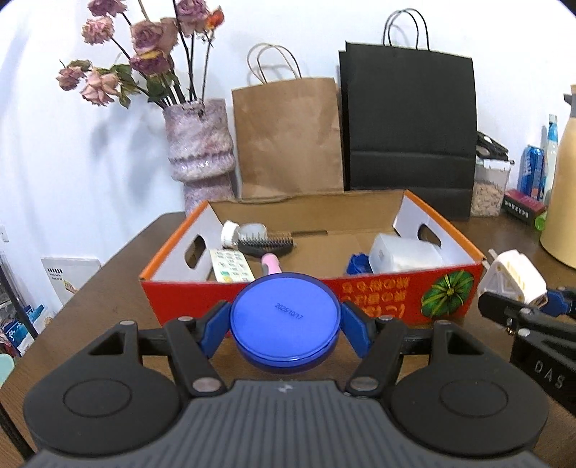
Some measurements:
Q: Point (204, 267) and point (262, 294): distance (centimeters)? Reply in plain English.
A: approx 20.1 centimeters
Q: Pick the nearer of point (222, 275) and point (79, 274). Reply in plain English.
A: Point (222, 275) is the nearer one.
Q: How much is the distance from point (79, 274) to point (171, 251) (centimeters)? Reply in plain English.
A: About 81.8 centimeters.
Q: What is the distance between the camera and point (171, 251) (centimeters)? Reply in plain English.
A: Its depth is about 28.0 centimeters.
Q: Is distance camera to point (262, 294) smaller than 6.7 centimeters?
A: nope
Q: How much distance separates the camera from point (135, 213) (centimeters)? Reply in plain English.
A: It's 65.4 centimeters away.
Q: Which is farther away in this picture, point (492, 268) or point (204, 267)? Reply in plain English.
A: Point (204, 267).
